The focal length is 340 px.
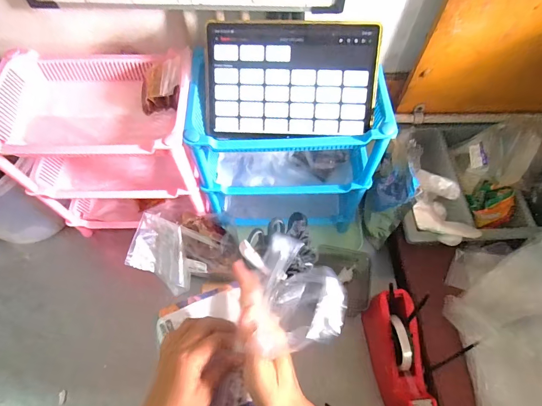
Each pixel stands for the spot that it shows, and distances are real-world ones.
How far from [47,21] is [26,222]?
1.300 feet

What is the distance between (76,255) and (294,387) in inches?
25.13

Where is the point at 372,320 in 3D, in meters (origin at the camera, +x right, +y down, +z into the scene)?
(0.193, 0.222, 0.648)

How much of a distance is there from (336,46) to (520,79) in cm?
45.1

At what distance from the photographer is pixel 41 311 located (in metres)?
0.70

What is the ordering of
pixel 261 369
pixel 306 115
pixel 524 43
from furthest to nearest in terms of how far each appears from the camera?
pixel 524 43 > pixel 306 115 > pixel 261 369

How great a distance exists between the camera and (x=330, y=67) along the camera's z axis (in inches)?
19.76

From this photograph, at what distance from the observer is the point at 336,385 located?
0.66 meters

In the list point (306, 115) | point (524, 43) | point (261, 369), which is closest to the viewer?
point (261, 369)

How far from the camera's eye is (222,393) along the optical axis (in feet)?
1.25

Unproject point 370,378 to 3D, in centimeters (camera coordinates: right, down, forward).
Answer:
(18.8, 33.3, 64.9)

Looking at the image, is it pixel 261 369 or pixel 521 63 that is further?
pixel 521 63

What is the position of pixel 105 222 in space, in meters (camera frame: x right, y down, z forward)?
(-0.361, 0.043, 0.745)

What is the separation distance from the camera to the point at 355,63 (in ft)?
1.63

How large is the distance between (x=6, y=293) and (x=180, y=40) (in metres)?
0.63

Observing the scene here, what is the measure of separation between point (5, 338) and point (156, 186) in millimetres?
412

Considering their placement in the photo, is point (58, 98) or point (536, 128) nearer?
point (58, 98)

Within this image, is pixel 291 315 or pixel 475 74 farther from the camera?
pixel 475 74

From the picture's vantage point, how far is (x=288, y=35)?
0.49m

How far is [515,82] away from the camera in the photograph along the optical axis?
0.69 meters

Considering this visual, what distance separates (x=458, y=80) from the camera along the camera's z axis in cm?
67.9

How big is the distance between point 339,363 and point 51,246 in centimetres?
69.5

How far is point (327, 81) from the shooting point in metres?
0.51
